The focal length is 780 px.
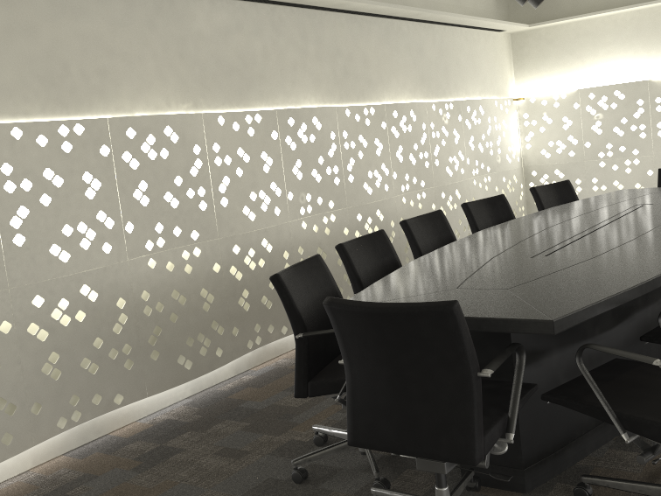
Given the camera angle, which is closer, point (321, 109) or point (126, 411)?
point (126, 411)

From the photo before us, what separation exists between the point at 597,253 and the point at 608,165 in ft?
14.2

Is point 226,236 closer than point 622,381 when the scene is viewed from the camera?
No

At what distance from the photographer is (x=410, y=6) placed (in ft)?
19.1

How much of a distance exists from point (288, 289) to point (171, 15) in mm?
1879

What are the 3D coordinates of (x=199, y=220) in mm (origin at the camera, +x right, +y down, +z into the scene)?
(-664, -138, 3946)

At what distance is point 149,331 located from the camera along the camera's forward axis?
3.67 meters

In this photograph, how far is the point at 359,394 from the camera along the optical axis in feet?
7.31

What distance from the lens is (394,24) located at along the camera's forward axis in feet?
18.4

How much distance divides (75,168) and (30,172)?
0.22 metres

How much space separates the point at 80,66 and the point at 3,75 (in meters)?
0.38

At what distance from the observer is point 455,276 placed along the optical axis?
9.14ft

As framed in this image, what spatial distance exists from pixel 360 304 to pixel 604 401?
27.8 inches

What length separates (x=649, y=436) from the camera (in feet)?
6.65

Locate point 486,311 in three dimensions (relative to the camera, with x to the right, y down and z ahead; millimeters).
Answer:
(445, 182, 2212)

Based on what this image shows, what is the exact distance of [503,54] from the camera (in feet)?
23.6

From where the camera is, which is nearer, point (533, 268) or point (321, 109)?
point (533, 268)

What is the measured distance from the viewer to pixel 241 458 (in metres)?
3.08

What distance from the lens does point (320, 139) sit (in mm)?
4754

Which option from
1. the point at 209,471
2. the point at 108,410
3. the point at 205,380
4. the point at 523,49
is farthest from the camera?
the point at 523,49

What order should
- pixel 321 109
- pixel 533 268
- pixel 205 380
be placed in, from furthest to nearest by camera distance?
pixel 321 109, pixel 205 380, pixel 533 268

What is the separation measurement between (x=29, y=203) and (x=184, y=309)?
0.97 m

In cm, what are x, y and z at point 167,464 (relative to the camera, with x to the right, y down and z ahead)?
(-64, 85, 310)
